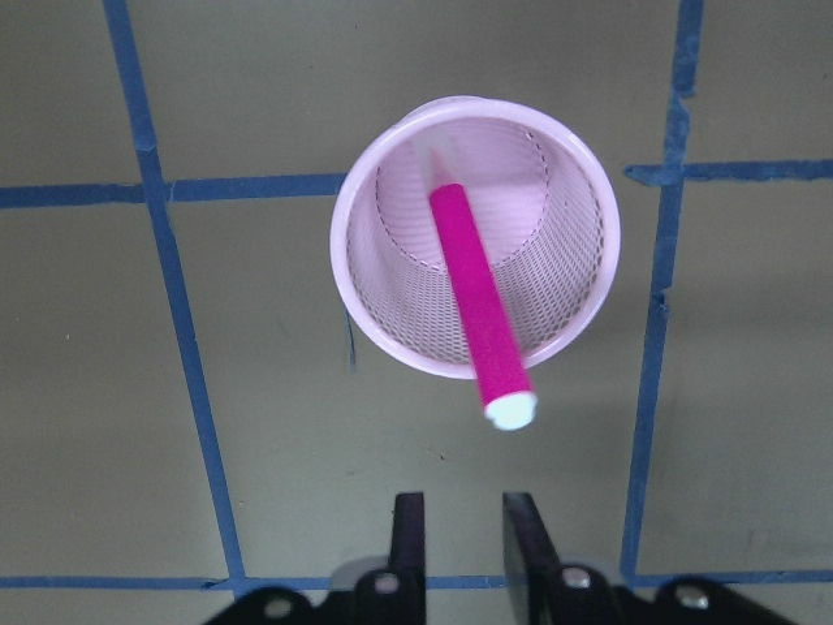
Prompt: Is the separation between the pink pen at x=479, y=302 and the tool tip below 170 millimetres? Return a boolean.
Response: True

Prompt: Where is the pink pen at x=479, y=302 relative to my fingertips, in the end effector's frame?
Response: 9 millimetres right; 56 millimetres up; 52 millimetres forward

